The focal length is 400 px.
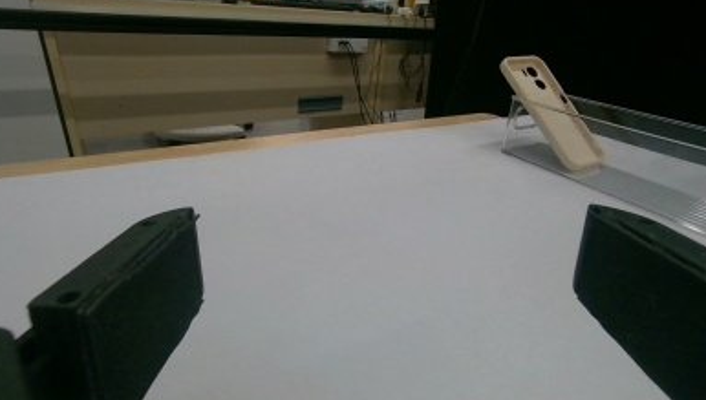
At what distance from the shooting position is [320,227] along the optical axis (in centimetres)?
31.7

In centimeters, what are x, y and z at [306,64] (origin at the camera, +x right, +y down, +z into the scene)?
(-18.4, -53.4, 155.6)

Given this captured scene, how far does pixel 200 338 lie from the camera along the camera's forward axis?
0.205 m

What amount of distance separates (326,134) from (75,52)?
1.007m

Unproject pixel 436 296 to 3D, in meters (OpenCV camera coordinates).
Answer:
(0.052, 0.061, 0.252)

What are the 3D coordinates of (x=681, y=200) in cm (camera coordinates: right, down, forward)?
(34.4, 0.0, 41.8)

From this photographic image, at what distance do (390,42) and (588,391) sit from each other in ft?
5.556

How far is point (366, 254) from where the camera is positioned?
28.7 cm

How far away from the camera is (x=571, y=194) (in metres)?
0.419

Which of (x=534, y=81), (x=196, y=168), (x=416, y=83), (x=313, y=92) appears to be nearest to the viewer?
(x=196, y=168)

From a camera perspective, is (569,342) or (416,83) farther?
(416,83)

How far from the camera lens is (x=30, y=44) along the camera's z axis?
1.066 meters

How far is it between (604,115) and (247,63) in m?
1.239

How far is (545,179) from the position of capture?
1.474 ft

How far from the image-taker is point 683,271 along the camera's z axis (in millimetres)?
68

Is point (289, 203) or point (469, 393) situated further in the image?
point (289, 203)

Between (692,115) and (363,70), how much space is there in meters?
1.139

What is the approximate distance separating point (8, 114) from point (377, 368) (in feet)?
4.543

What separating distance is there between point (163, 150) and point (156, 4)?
921mm

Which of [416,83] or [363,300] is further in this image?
[416,83]

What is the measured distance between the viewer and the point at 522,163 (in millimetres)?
494

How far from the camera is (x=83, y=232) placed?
28.1 centimetres

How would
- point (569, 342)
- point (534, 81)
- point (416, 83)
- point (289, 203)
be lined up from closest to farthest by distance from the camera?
1. point (569, 342)
2. point (289, 203)
3. point (534, 81)
4. point (416, 83)
